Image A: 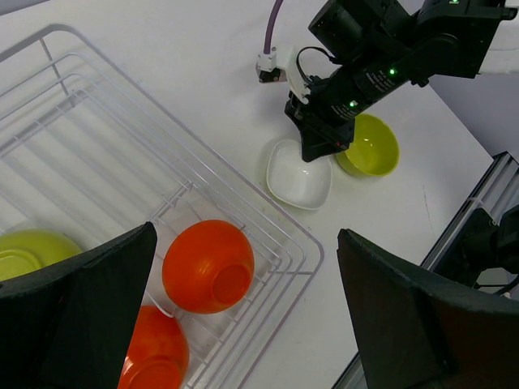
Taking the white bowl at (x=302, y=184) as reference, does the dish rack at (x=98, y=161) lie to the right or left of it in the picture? left
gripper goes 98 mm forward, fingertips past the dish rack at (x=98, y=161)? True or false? false
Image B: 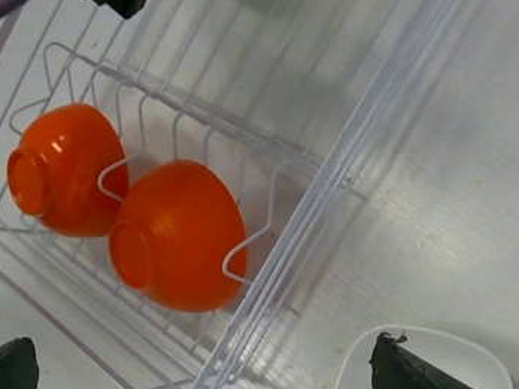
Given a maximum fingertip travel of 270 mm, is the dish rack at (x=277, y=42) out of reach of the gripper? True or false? true
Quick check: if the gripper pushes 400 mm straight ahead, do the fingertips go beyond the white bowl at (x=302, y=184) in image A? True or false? true
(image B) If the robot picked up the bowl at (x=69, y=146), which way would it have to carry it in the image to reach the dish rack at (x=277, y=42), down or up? up
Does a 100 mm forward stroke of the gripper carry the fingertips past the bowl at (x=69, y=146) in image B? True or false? false
